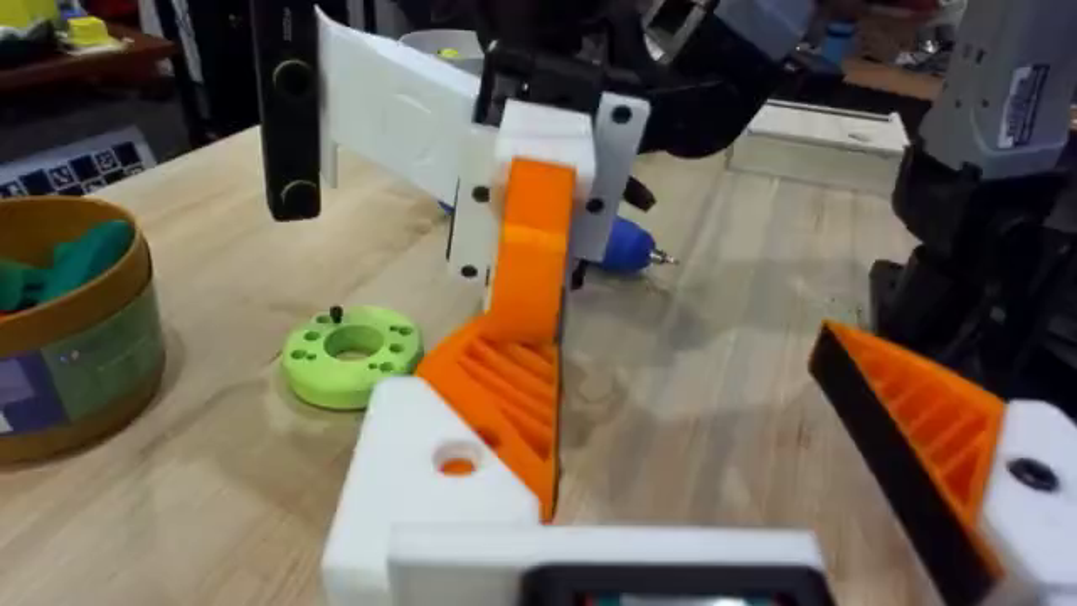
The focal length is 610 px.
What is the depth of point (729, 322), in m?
0.48
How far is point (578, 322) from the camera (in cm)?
47.0
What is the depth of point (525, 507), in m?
0.12
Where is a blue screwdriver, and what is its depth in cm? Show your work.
Location: (623, 248)
Endpoints: (630, 273), (650, 234)
Apparent size = √((650 - 630)² + (273 - 234)²) = 44 px
Physical size ≈ 3.5 cm
Distance from the camera = focal length × physical size / apparent size = 610 × 3.5 / 44 = 48.5 cm
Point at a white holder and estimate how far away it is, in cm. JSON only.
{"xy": [421, 504], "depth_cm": 12.1}
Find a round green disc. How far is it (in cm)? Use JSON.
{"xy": [350, 350], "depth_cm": 42.0}
